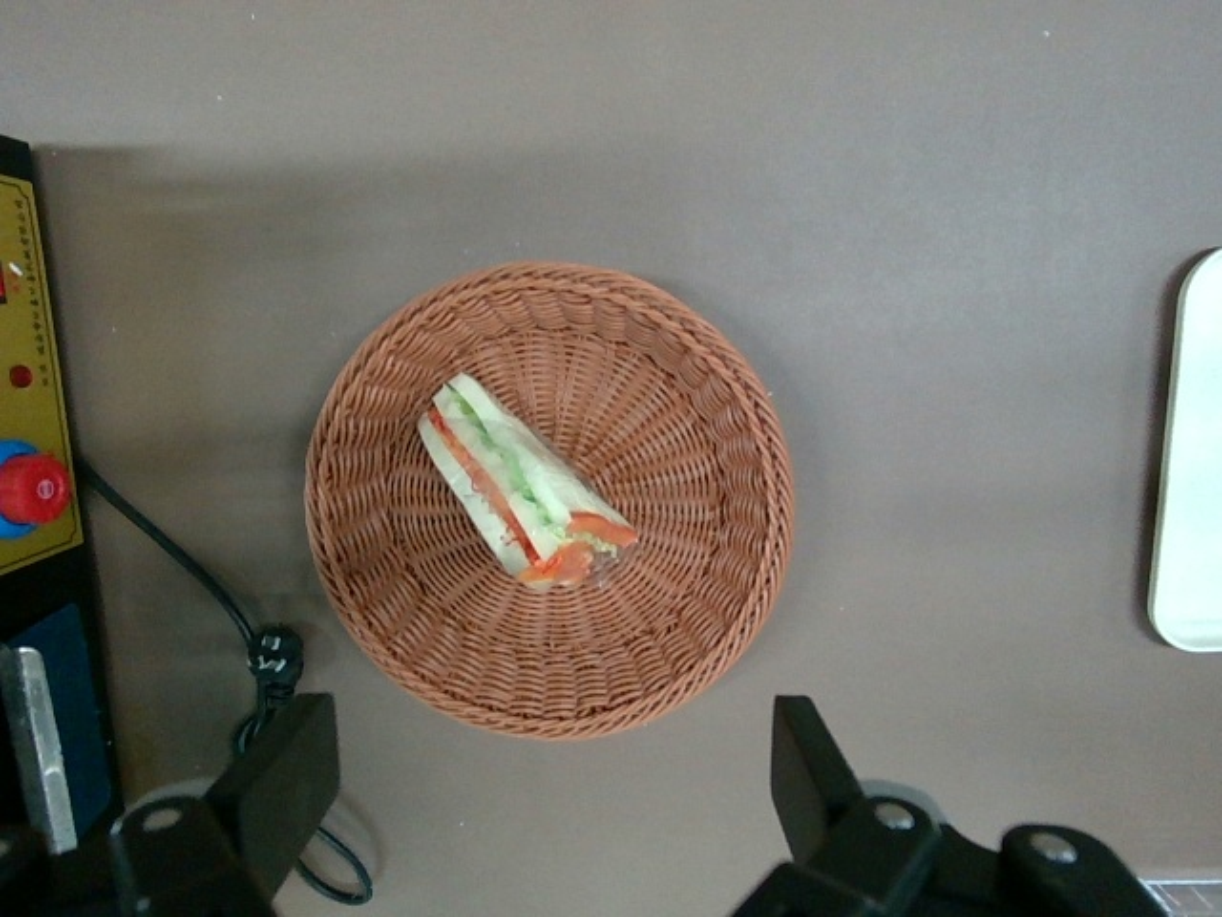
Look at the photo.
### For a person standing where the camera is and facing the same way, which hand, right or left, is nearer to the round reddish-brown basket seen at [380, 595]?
left

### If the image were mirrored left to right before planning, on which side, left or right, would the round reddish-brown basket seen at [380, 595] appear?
right

